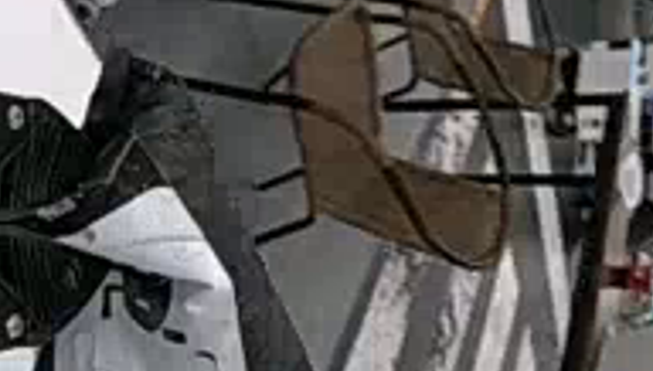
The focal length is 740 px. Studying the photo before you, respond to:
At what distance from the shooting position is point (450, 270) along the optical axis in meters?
3.82

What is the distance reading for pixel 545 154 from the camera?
597.7cm

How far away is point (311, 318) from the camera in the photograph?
7.978 ft

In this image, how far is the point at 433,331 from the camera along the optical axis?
11.644 feet

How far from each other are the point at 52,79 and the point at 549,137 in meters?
5.98

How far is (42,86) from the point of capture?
48.7 cm

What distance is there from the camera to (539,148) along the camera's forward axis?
575.1 centimetres

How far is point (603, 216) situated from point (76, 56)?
1560 mm

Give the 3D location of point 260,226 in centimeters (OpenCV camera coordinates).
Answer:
(-19.2, 12.1, 214.2)

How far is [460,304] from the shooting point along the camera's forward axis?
397.9 centimetres

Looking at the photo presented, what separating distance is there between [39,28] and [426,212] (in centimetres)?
129.3

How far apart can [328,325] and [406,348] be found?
2.627 ft

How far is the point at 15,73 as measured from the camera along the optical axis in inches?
18.46

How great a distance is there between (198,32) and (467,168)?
243.6 cm

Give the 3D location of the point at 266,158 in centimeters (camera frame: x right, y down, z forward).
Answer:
(-17.5, -7.8, 218.1)

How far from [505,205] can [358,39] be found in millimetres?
523

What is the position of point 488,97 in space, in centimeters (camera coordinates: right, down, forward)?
(44.7, -24.3, 204.7)

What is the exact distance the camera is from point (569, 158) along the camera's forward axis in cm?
656.8
